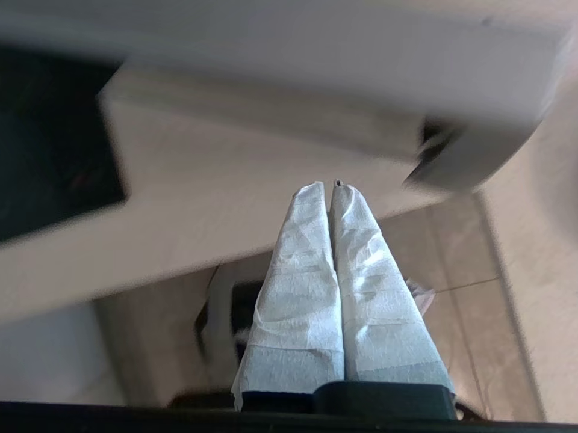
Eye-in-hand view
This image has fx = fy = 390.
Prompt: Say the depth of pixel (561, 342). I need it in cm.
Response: 38.6 centimeters

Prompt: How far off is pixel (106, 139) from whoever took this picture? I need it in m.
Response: 0.482 meters

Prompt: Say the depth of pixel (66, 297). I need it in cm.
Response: 52.2 centimeters

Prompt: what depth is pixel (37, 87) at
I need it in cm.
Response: 50.1 centimeters

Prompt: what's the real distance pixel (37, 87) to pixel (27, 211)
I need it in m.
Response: 0.166 meters

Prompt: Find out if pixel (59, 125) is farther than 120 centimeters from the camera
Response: no

